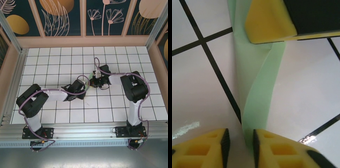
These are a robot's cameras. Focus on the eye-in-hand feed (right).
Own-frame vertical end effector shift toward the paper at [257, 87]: up
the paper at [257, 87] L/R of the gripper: right
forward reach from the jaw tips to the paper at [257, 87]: 2 centimetres
